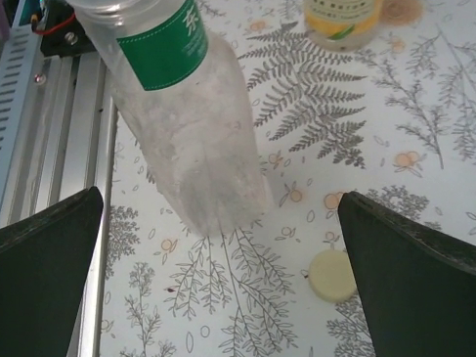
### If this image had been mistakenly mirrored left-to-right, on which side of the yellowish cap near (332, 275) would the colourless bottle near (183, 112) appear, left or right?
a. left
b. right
b

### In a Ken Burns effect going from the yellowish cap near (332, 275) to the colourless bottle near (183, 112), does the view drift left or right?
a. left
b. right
a

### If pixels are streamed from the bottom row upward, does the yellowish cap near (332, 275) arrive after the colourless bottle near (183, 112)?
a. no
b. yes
a

